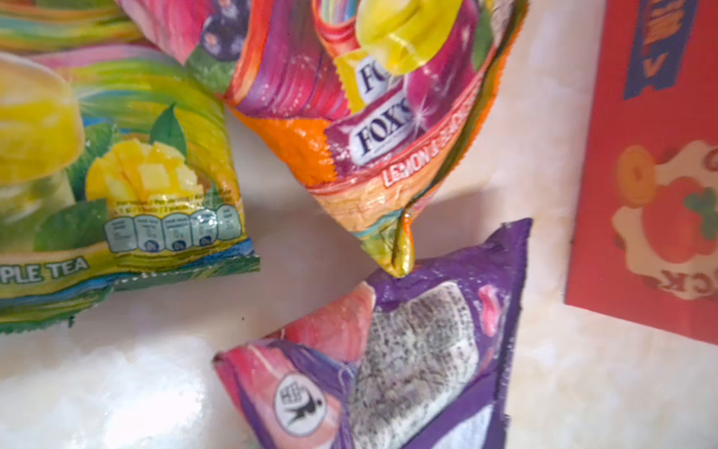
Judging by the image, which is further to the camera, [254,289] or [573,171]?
[573,171]

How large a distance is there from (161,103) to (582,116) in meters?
0.200

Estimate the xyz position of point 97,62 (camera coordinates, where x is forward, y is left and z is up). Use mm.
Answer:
(95, 69, 40)

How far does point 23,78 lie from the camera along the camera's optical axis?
0.283ft

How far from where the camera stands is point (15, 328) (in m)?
0.095

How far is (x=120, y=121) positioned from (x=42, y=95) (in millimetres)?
18

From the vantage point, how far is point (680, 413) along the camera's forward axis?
0.927 ft

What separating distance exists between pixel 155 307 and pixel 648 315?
212mm

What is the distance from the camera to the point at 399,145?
118 mm

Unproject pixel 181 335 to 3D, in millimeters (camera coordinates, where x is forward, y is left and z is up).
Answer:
(136, 69, -40)

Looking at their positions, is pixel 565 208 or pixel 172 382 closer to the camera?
pixel 172 382

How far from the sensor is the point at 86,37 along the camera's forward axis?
9.3 centimetres

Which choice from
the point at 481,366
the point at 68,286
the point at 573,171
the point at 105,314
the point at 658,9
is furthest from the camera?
the point at 573,171

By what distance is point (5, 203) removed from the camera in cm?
8.8

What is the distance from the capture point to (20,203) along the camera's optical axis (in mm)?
89

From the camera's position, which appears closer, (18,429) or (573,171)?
(18,429)

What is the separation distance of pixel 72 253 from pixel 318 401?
0.082 metres

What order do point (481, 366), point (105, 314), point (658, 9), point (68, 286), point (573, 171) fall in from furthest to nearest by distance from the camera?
point (573, 171) → point (658, 9) → point (481, 366) → point (105, 314) → point (68, 286)

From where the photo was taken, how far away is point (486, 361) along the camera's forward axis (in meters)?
0.148

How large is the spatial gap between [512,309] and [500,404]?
0.121 ft

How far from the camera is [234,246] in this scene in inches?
5.03

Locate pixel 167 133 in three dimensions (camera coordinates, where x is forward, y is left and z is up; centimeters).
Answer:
(10.7, 5.6, 2.5)

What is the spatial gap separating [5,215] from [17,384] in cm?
6.5
